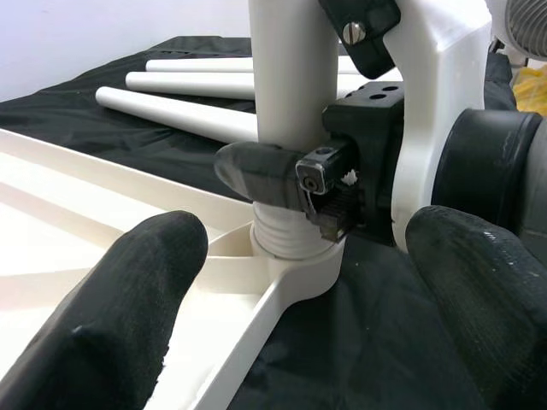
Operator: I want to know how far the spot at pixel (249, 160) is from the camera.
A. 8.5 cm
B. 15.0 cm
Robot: B
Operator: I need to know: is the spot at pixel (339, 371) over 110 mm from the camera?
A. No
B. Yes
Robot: B
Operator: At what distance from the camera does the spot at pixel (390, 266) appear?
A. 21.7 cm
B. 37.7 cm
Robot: A
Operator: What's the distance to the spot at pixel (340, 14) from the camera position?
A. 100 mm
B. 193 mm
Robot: A
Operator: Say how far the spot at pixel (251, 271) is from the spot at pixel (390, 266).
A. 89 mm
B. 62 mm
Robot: A
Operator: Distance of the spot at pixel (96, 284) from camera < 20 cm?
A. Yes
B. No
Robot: A
